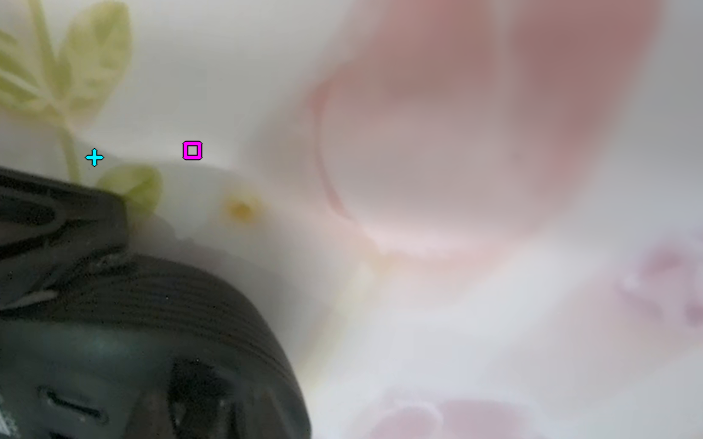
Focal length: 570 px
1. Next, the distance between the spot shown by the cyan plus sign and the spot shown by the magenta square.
~23 millimetres
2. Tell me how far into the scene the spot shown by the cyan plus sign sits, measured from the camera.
~117 millimetres
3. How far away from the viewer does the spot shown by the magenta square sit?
~117 millimetres
